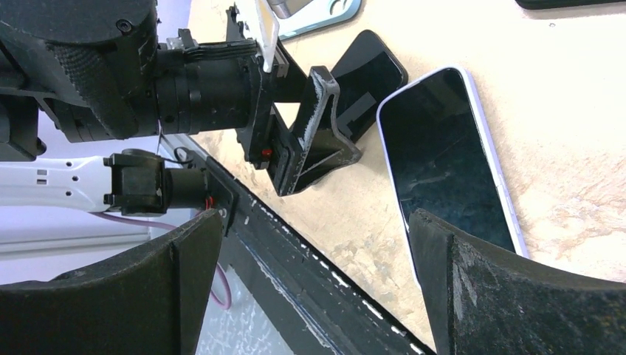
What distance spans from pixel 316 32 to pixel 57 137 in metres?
0.566

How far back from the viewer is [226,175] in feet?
1.569

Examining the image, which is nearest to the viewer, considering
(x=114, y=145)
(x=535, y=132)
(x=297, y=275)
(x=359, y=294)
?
(x=535, y=132)

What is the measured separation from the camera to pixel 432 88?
0.733ft

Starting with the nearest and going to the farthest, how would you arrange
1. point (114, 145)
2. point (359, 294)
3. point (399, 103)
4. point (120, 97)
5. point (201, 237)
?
point (201, 237)
point (120, 97)
point (399, 103)
point (359, 294)
point (114, 145)

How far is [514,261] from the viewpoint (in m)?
0.086

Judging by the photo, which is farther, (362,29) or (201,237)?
(362,29)

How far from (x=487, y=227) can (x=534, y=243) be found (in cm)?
2.6

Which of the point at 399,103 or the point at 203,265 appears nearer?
the point at 203,265

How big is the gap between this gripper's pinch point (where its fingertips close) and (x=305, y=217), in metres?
0.195

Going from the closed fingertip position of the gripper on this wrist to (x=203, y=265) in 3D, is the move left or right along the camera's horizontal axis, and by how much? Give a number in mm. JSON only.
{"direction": "left", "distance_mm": 44}

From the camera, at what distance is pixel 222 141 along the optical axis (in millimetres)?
498

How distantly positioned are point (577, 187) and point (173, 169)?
0.470m

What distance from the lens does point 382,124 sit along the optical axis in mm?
254

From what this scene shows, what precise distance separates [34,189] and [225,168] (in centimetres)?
22.4

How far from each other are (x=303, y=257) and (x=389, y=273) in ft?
0.357

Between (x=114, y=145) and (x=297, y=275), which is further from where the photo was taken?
(x=114, y=145)

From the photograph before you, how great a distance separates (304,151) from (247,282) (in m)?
0.272

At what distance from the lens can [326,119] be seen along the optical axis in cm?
20.7

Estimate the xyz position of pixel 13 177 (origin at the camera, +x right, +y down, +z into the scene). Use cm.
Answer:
(-32.4, -0.5, 33.6)

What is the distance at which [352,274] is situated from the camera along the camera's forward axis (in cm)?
29.2

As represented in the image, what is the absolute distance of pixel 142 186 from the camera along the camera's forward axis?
41.6 cm

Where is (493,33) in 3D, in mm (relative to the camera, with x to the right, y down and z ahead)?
(112, -96, 204)

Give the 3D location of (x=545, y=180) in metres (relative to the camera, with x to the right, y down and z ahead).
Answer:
(0.130, -0.002, 0.182)

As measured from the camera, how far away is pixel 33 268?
0.655 metres

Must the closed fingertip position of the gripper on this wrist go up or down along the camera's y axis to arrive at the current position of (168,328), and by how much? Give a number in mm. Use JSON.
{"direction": "down", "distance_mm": 29}

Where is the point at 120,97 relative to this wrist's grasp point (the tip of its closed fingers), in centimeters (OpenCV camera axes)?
(-9.4, -5.6, 0.3)
